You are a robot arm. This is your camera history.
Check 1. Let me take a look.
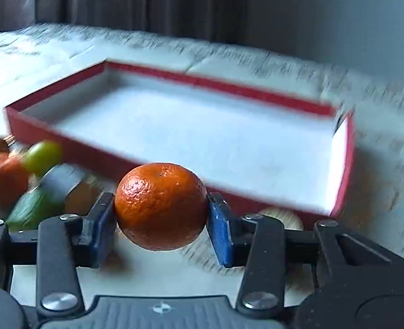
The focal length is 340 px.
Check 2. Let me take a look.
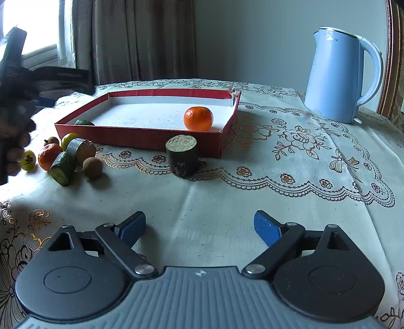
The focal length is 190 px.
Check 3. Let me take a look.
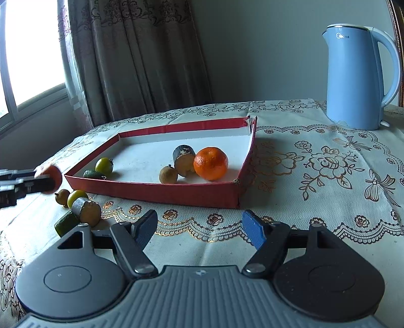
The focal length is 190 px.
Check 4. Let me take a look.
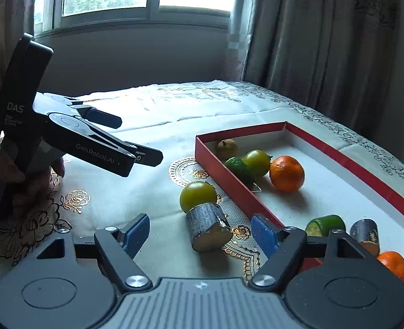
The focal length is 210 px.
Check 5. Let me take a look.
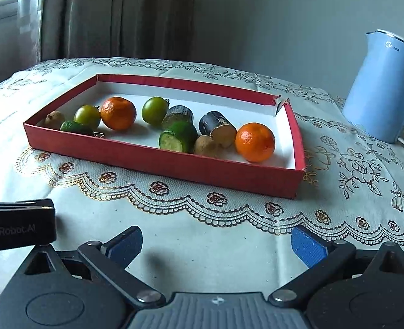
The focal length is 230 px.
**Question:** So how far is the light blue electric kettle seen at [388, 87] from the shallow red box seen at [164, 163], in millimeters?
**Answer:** 455

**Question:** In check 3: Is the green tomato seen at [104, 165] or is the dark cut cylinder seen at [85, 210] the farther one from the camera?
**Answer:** green tomato

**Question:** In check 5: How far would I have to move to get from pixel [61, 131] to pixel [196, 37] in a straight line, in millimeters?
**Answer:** 1215

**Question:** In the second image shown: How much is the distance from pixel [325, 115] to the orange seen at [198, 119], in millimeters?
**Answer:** 331

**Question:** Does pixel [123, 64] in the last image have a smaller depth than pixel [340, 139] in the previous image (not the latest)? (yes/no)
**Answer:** no

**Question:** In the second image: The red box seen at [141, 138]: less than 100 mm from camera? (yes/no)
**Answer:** no

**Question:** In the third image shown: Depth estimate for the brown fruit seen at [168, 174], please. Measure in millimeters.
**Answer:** 239

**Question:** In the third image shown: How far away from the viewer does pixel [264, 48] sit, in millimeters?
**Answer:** 898

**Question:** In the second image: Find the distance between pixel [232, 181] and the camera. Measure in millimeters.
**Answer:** 201

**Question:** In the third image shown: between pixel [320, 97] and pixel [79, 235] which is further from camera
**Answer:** pixel [320, 97]

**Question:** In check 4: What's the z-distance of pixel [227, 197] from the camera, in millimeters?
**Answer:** 238

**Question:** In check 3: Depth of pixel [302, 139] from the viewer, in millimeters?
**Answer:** 298

